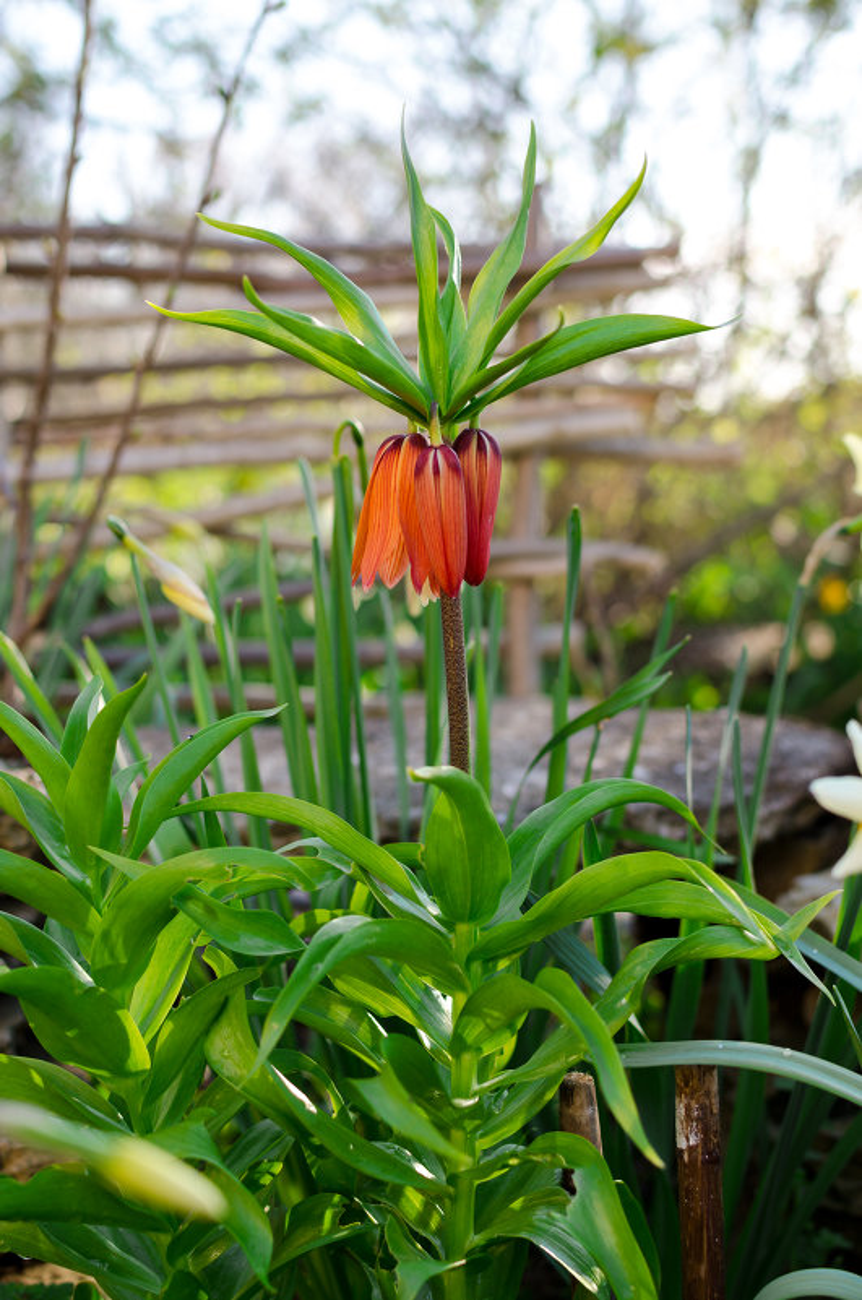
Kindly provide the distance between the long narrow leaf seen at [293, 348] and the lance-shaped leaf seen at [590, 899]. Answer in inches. About 8.2 in.
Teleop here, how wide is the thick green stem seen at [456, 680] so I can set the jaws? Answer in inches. About 0.3 in.
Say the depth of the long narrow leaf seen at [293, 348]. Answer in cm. About 57.6 cm.
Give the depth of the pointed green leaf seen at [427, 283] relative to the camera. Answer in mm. About 582 mm.
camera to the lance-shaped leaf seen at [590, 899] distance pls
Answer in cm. About 54.6 cm.
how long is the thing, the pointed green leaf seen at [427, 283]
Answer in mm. About 96 mm.
